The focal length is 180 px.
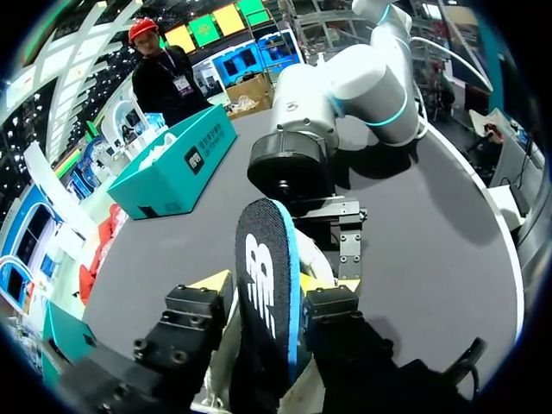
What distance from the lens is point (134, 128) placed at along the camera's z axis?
12.866 feet

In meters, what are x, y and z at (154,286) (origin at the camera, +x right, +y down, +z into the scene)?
(-0.212, 0.149, 0.265)

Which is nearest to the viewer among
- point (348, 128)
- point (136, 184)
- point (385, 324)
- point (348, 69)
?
point (385, 324)

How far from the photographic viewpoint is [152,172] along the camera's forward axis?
306mm

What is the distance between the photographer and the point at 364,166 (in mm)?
305

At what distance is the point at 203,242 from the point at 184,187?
14.0 centimetres

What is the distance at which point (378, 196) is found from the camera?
249mm

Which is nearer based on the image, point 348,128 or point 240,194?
point 240,194

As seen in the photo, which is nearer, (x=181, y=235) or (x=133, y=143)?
(x=181, y=235)

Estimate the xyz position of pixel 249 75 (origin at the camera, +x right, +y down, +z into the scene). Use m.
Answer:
(-0.335, -2.205, 2.495)

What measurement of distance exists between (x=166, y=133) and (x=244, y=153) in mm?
400

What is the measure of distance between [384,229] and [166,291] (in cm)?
35.3

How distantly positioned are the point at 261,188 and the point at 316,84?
0.611 feet

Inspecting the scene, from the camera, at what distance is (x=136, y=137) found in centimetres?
404.7

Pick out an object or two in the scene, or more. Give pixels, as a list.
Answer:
- insole (263,258)

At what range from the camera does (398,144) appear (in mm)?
239

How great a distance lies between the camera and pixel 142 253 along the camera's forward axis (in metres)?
0.345

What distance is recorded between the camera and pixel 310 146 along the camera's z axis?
0.140 meters
